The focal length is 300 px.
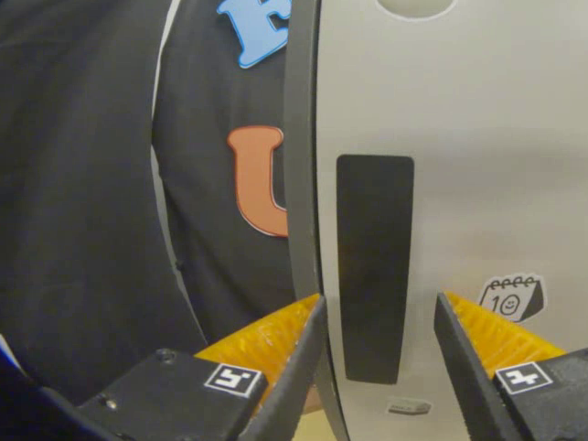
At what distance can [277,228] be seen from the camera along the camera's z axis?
2.384 ft

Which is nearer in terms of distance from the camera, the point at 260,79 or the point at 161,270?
the point at 260,79

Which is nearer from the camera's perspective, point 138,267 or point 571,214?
point 571,214

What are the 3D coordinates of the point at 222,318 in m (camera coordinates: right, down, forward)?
(-0.255, 0.373, 0.942)

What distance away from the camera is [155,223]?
2.866 ft

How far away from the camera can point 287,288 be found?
0.76m

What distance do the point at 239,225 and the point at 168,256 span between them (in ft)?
1.04

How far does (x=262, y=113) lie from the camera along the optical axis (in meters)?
0.73

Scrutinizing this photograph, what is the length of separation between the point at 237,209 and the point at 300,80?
660 millimetres

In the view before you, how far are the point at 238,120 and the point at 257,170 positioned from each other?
17.7 centimetres

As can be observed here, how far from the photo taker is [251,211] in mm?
758

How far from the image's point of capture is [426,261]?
14.8cm

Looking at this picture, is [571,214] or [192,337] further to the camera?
[192,337]

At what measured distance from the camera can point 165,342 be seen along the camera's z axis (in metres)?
0.91

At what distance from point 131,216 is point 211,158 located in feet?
1.07

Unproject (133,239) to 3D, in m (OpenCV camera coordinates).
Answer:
(-0.501, 0.077, 0.826)

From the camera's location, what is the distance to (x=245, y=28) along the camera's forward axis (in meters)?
0.72
